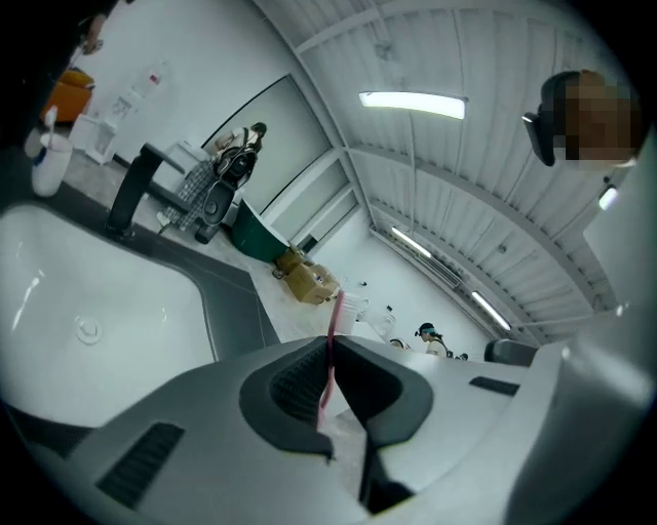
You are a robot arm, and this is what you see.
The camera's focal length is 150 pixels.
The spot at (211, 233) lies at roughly 162cm from the camera.
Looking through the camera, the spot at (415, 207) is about 287cm away.
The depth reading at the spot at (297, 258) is 290cm.
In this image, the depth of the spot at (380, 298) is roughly 447cm.
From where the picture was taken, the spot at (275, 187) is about 263cm away.
